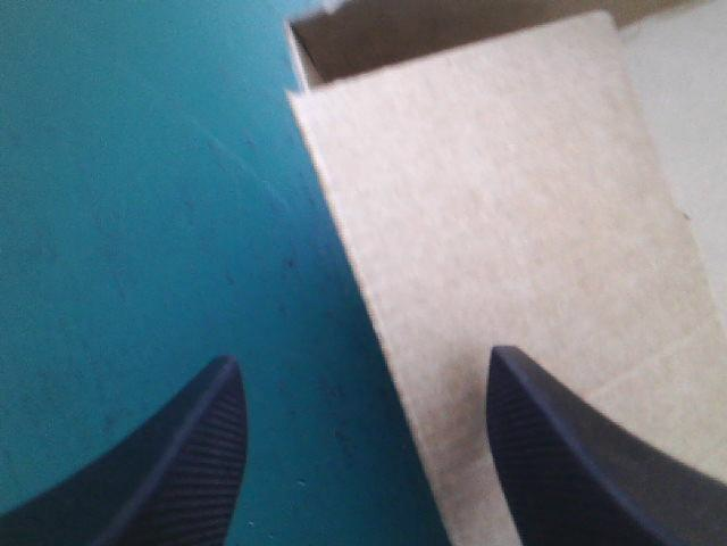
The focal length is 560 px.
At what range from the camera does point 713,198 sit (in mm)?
209

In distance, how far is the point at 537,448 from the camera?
0.091 metres

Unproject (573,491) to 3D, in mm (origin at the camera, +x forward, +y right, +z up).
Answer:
(77, 29, -34)

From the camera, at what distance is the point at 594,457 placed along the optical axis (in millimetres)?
76

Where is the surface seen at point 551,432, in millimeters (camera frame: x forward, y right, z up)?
(85, 29, -28)

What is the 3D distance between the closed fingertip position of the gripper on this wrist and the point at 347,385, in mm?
119

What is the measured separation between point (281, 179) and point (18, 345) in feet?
0.474

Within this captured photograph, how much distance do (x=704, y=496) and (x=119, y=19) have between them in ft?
0.852

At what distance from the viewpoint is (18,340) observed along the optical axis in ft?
0.848

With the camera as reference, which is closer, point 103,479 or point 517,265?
point 103,479

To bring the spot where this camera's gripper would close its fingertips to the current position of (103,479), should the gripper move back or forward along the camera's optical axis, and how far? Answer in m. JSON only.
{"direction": "back", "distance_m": 0.047}

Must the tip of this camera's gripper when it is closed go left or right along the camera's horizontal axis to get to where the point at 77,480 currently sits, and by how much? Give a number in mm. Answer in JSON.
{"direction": "left", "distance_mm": 38}

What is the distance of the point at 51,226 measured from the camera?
25.3cm

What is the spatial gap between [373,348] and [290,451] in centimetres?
5.8

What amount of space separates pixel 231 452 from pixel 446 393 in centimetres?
4.7

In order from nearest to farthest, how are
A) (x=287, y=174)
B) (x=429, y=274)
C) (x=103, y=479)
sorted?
(x=103, y=479), (x=429, y=274), (x=287, y=174)

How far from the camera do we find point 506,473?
10.7 cm

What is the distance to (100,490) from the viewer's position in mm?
71

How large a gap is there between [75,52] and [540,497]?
0.822 ft

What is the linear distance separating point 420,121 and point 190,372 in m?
0.170

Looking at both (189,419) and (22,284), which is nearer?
(189,419)

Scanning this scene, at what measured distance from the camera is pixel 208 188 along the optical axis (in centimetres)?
24.0

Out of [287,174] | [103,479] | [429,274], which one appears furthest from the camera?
[287,174]

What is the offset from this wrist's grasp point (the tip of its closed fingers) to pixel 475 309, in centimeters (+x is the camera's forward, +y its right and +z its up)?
(0.7, 2.5, 1.7)

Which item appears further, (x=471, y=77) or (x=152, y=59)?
(x=152, y=59)

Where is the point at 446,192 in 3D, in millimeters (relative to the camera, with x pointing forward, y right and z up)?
(128, 20, 12)

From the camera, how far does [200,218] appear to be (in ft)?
0.794
